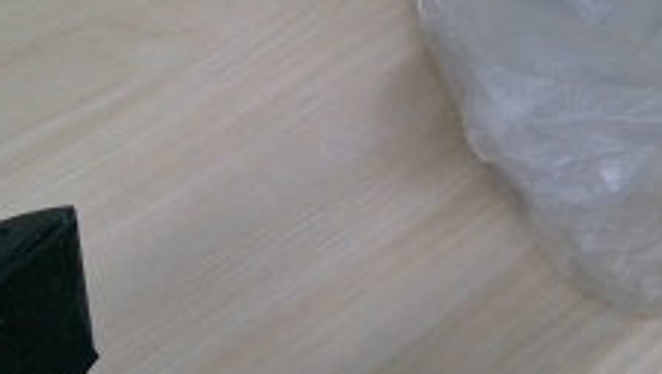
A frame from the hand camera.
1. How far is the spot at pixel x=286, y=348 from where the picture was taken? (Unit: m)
0.183
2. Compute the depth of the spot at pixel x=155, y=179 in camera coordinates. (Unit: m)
0.203
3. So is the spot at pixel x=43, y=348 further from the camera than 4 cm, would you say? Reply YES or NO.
YES
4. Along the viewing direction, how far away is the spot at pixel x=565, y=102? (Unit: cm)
23.0
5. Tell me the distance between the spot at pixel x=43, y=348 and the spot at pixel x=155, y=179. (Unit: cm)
12.7
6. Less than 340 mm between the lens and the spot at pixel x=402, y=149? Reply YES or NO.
YES
